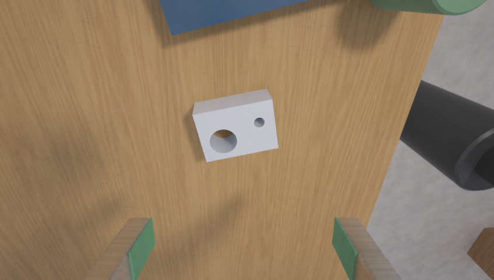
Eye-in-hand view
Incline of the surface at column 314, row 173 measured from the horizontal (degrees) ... 0
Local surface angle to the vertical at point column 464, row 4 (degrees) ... 90
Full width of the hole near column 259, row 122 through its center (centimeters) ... 1
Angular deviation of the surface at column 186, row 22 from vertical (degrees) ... 90
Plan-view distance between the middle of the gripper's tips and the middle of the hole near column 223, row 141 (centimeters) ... 1
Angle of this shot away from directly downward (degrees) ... 30
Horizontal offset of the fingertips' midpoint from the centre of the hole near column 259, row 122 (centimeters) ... 3
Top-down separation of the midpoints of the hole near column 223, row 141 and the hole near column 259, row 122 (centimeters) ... 4
